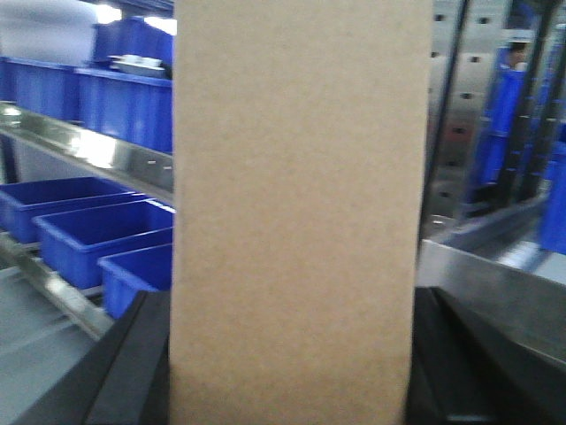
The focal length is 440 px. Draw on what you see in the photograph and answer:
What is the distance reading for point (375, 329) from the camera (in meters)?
0.084

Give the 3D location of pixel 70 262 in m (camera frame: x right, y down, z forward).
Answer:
(-0.681, 0.206, 1.413)

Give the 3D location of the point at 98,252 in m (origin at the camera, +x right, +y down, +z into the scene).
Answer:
(-0.569, 0.169, 1.358)

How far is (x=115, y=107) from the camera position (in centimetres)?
102.6

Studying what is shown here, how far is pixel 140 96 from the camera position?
3.160 feet

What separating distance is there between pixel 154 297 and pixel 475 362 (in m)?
0.067

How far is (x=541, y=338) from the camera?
0.506 m

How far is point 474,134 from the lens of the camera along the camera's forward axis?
63.1 cm

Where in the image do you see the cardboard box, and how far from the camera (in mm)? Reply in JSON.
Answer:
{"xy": [301, 177], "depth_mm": 81}

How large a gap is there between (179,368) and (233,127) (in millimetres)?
46

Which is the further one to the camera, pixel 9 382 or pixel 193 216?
pixel 9 382

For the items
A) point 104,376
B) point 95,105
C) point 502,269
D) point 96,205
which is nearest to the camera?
point 104,376

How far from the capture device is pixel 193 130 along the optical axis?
82 millimetres

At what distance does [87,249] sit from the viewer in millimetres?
1339

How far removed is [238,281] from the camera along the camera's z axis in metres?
0.083

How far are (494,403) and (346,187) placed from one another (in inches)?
1.71

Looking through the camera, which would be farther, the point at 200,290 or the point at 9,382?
the point at 9,382

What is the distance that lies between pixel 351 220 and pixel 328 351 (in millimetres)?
25
